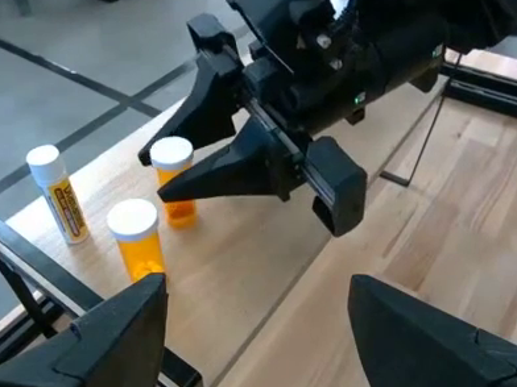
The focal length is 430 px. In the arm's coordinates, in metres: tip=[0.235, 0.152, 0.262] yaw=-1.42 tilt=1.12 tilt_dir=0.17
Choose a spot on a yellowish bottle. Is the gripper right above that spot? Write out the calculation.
Yellowish bottle: pixel (133, 216)
Spot straight below the gripper: below the picture
Error right in the picture ~ -0.063 m
Error up in the picture ~ 0.098 m
Picture right, in the arm's axes = (cos(yaw), sin(yaw)) = (cos(-1.42), sin(-1.42)) = (0.150, -0.989)
Picture up, in the arm's axes = (-sin(yaw), cos(yaw)) = (0.989, 0.150)
Move = error right * picture right + error up * picture up = -0.063 * (0.150, -0.989) + 0.098 * (0.989, 0.150) = (0.087, 0.077) m
Goal = tip + move = (0.235, 0.152) + (0.087, 0.077) = (0.322, 0.229) m
Length of the move = sqrt(0.087**2 + 0.077**2) = 0.116 m
Lined up (within 0.02 m)? 0.116 >= 0.02, so no
